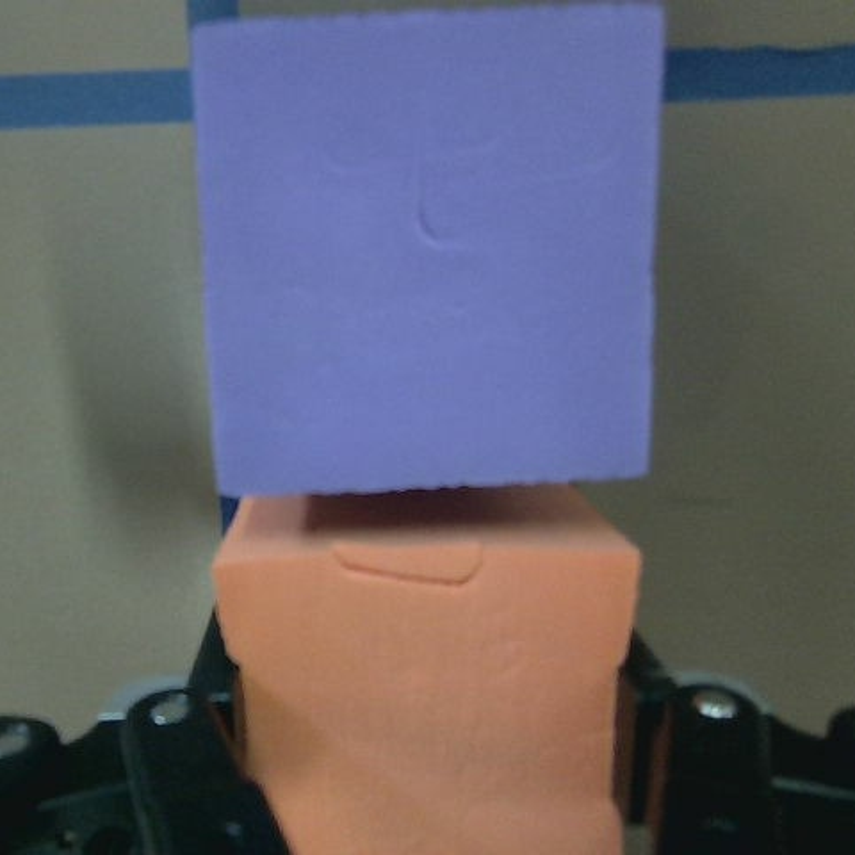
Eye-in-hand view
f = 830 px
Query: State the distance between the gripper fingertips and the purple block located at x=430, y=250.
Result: ~0.079 meters
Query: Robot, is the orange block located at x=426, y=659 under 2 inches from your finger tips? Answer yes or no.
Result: yes
